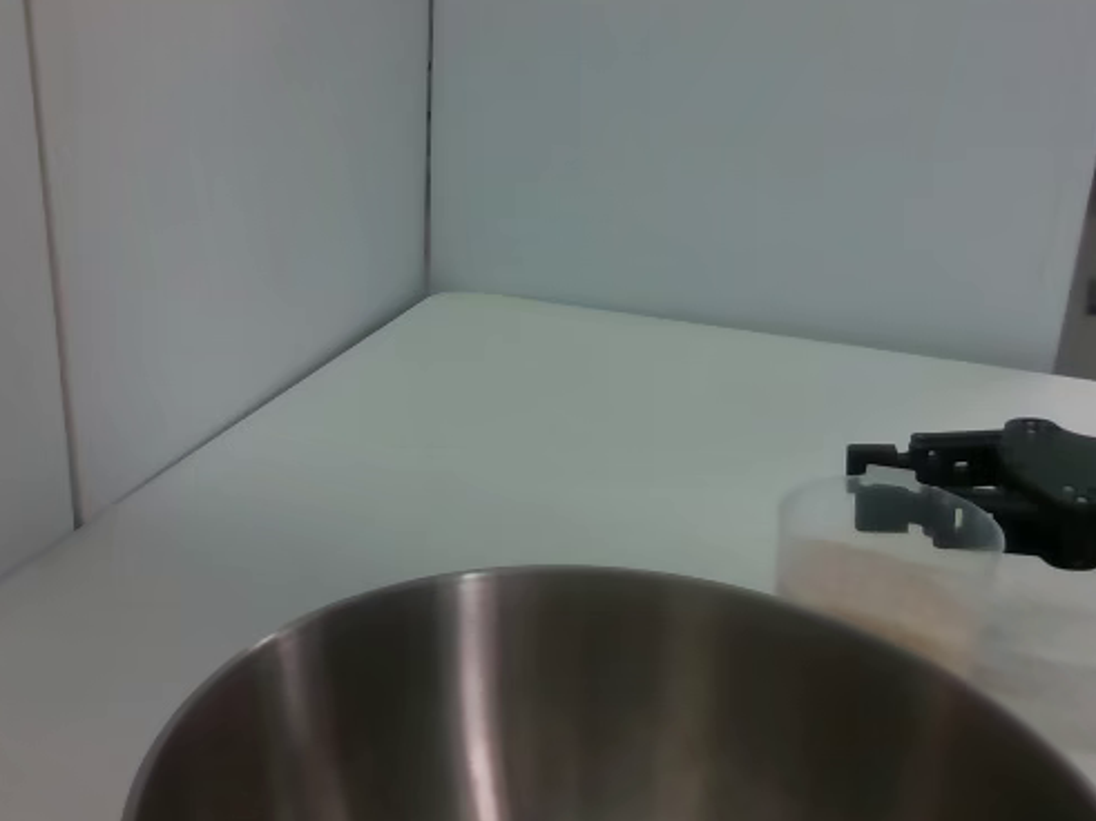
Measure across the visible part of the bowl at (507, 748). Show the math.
Physical span ≈ 22.4 cm
Edge pixels: (152, 749), (1052, 749)
Span in the image = 1052 - 152 = 900 px
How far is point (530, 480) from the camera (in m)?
0.671
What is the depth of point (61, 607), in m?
0.562
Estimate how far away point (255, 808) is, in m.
0.361
